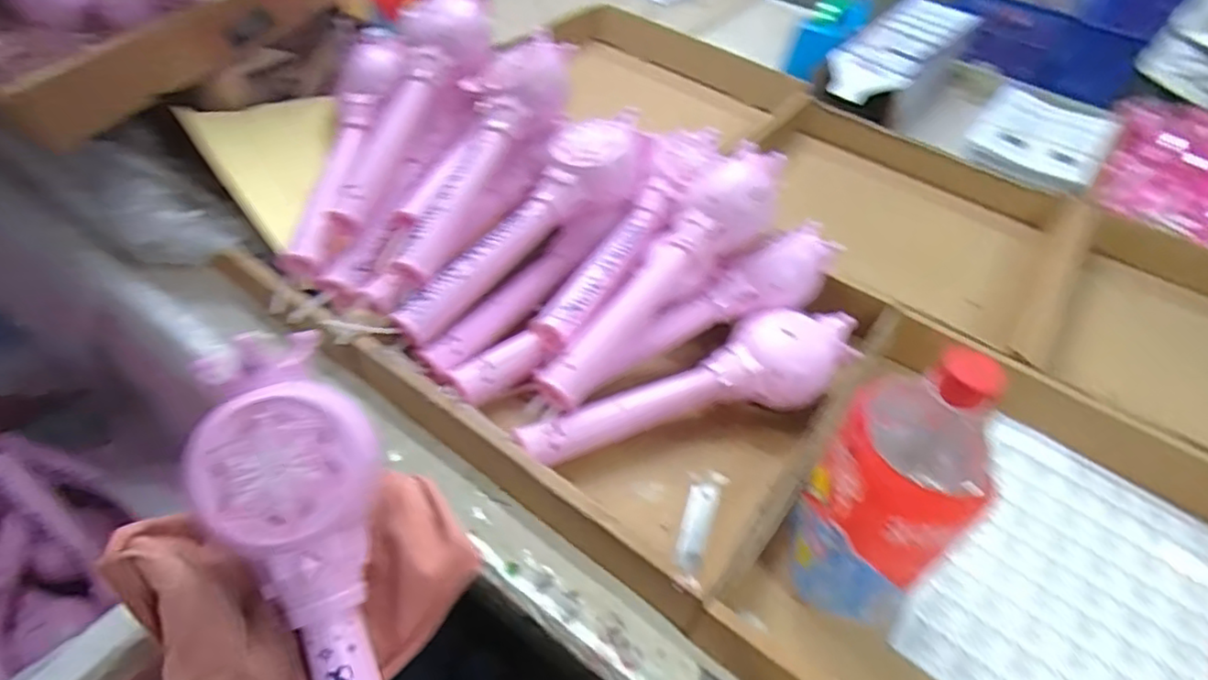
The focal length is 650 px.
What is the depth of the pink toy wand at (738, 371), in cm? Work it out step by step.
Edge pixels: (513, 436), (859, 354)
Physical size ≈ 29.7 cm
Size in pixels = √((859 − 513)² + (436 − 354)²) = 356 px
Distance = focal length × physical size / size in pixels = 650 × 29.7 / 356 = 54.2 cm
